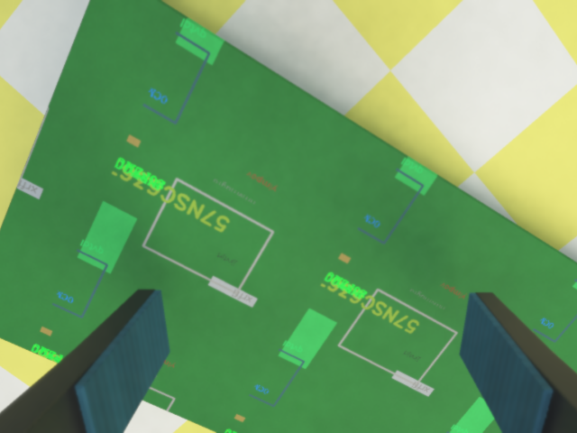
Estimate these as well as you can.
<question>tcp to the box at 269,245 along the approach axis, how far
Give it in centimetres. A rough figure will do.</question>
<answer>~2cm</answer>
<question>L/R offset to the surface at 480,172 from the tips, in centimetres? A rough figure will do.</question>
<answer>7cm right</answer>
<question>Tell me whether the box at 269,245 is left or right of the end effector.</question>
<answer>left</answer>
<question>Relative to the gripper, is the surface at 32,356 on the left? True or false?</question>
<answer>true</answer>
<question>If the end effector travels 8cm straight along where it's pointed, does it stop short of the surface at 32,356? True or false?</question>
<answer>false</answer>
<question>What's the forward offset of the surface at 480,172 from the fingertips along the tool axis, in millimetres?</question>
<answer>~50mm</answer>
